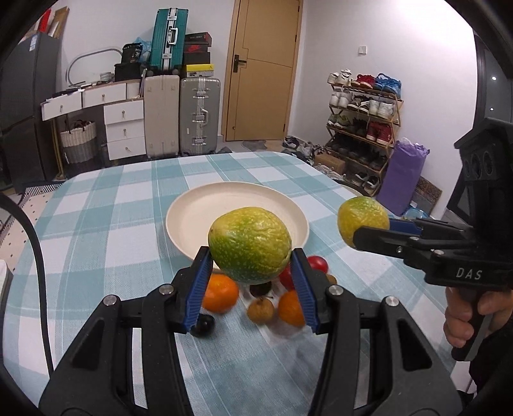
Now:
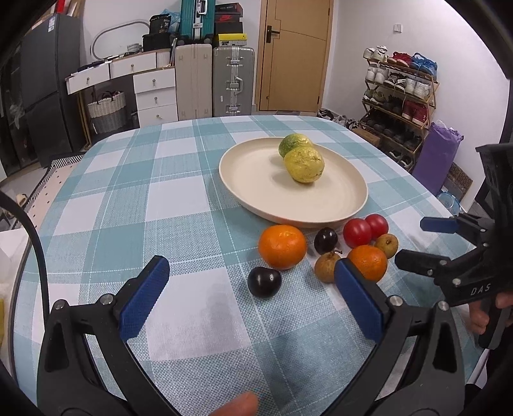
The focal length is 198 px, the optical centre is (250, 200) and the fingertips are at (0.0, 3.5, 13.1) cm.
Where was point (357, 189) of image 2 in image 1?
[299, 229]
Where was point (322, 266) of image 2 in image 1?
[251, 311]
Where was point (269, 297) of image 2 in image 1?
[206, 336]
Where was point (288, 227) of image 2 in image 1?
[221, 277]
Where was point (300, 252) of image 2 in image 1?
[232, 298]
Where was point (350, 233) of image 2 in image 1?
[286, 277]
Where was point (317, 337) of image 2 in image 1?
[254, 371]
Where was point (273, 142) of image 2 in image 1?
[221, 187]
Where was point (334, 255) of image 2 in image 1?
[264, 301]
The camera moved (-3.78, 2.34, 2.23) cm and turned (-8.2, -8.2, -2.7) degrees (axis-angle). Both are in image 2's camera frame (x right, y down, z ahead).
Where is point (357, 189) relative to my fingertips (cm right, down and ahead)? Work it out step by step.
Match in image 1: (299, 229)
Lens distortion: too large to triangulate
Estimated depth ≈ 24.3 cm
Right of the camera ≈ 14.6 cm
Down from the camera ≈ -1.5 cm
Offset = (right, down, depth) − fingertips = (14.6, -1.5, 24.3) − (0.0, 3.5, 13.1) = (14.6, -5.0, 11.2) cm
Between the fingers? no
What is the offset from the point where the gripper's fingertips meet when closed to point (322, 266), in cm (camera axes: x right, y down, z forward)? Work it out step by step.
Match in image 1: (251, 311)
Lens distortion: too large to triangulate
Estimated depth ≈ 14.7 cm
Right of the camera ≈ 5.8 cm
Down from the camera ≈ 5.4 cm
Offset = (right, down, depth) − fingertips = (5.8, 5.4, 14.7) − (0.0, 3.5, 13.1) = (5.8, 1.9, 1.6) cm
Between the fingers? no
